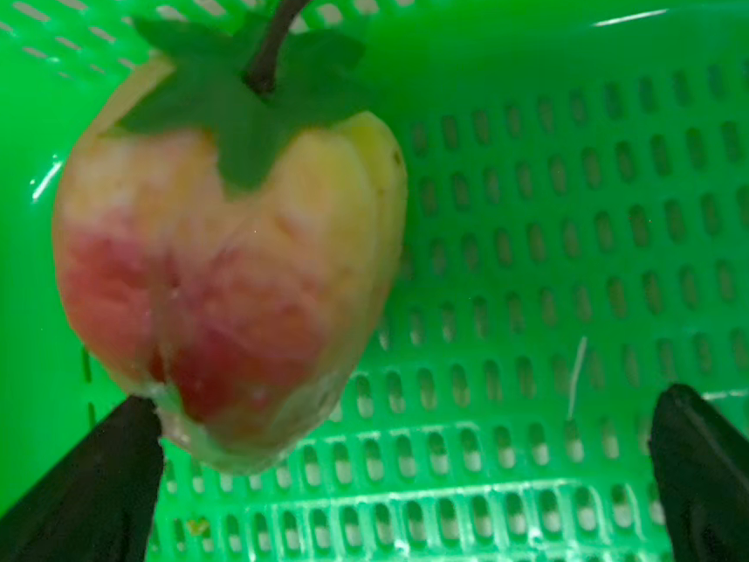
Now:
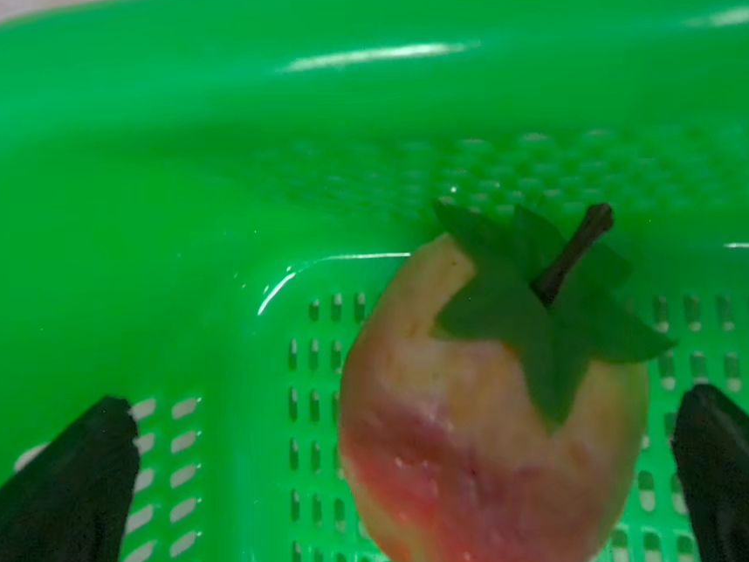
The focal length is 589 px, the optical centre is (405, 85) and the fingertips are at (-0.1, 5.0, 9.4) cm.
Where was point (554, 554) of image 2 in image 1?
[281, 347]
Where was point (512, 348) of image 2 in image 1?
[208, 135]
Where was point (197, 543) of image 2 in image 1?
out of view
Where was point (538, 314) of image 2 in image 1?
[244, 99]
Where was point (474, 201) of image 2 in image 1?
[197, 19]
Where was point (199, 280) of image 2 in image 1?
out of view
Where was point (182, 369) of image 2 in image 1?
out of view
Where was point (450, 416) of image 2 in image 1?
[140, 223]
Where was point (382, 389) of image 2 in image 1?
[70, 222]
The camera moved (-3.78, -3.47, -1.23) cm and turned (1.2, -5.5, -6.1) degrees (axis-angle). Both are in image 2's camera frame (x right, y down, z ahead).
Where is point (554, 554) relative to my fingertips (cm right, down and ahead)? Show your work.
Same point in image 1: (281, 347)
Lens distortion: small
With the camera's turn undone = (281, 347) rotated by (-1.2, 5.5, 6.1) degrees = (311, 346)
Disparity in x = 311 - 554 = -243 px
Pixels from centre = 311 - 405 = -94 px
Depth = (focal length * move right - pixels from centre * move ahead) / disparity = (589 * (-3.78) - (-94) * (-1.23)) / (-243) = (-2226.42 - 115.62) / (-243) = -2342.04 / (-243) = 9.6 cm
Right of the camera: about 2.5 cm
Down from the camera: about 7.1 cm
Offset = (right, down, depth) - fingertips = (2.5, 7.1, 9.6) - (-0.1, 5.0, 9.4) = (2.6, 2.1, 0.2) cm
Would the fingertips close on that exact spot? no
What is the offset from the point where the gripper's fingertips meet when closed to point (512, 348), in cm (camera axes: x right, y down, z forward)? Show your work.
Same point in image 1: (208, 135)
Lens distortion: small
With the camera's turn undone = (208, 135) rotated by (-1.2, 5.5, 6.1) degrees = (264, 128)
Disparity in x = 264 - 512 = -248 px
Pixels from centre = 264 - 405 = -141 px
Depth = (focal length * move right - pixels from centre * move ahead) / disparity = (589 * (-3.78) - (-141) * (-1.23)) / (-248) = (-2226.42 - 173.43) / (-248) = -2399.85 / (-248) = 9.7 cm
Right of the camera: about 1.8 cm
Down from the camera: about 4.1 cm
Offset = (right, down, depth) - fingertips = (1.8, 4.1, 9.7) - (-0.1, 5.0, 9.4) = (1.9, -0.9, 0.3) cm
Would the fingertips close on that exact spot? maybe
